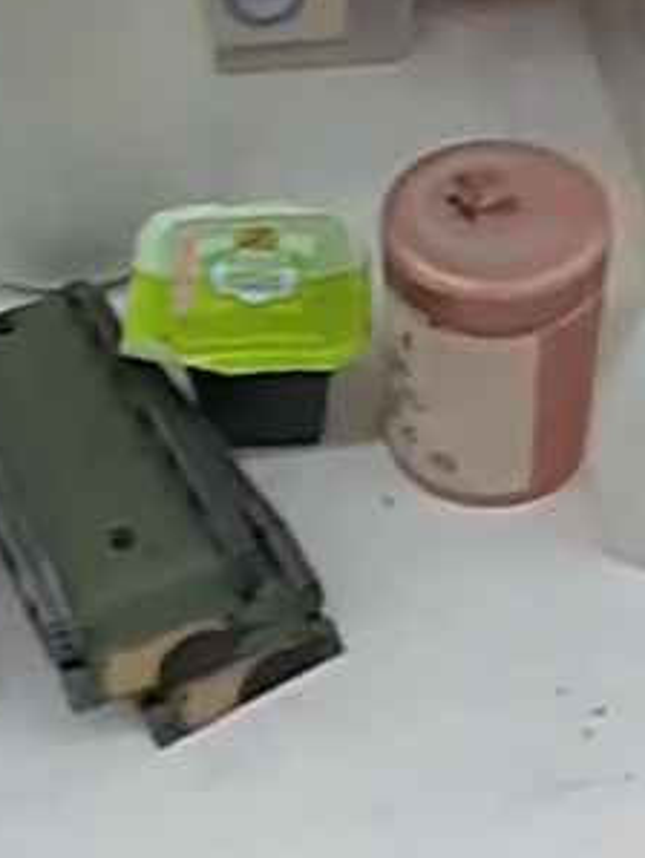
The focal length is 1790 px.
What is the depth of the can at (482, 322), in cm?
36.9
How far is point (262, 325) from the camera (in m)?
0.368
